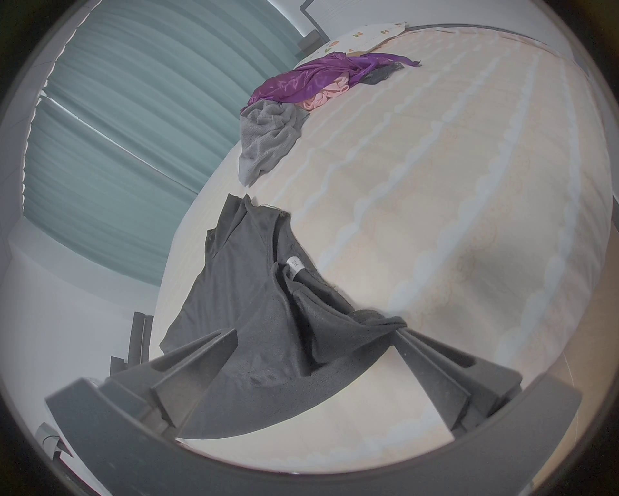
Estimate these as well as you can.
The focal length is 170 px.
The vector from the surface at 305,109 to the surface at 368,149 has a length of 0.32m.
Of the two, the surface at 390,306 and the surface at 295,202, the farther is the surface at 295,202.
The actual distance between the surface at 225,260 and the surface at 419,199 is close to 0.30m.
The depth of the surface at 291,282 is 0.15m.
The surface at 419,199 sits 0.12m from the camera.
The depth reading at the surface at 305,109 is 0.37m.
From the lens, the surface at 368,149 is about 0.18m away.
